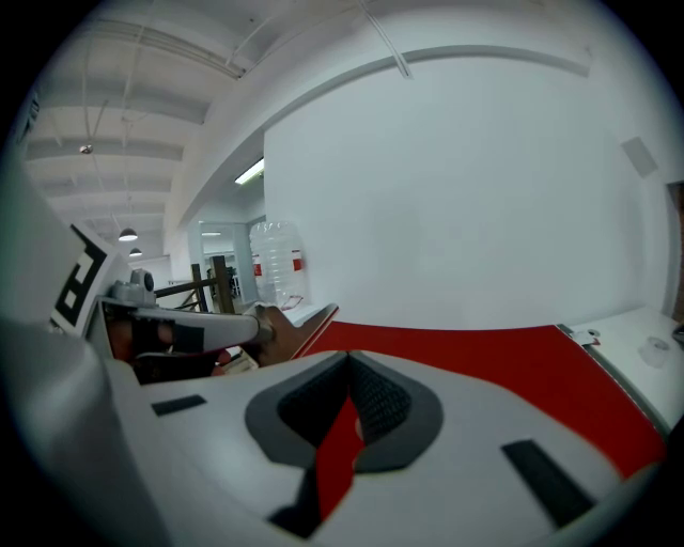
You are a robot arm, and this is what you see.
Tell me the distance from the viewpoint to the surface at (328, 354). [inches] 4.0 in.
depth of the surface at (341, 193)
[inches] 29.6 in.
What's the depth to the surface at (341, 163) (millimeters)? 728 mm.
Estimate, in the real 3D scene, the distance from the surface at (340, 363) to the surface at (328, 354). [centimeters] 1.1 cm.
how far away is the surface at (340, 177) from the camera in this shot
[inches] 29.2 in.
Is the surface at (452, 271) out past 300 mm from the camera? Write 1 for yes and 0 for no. 1
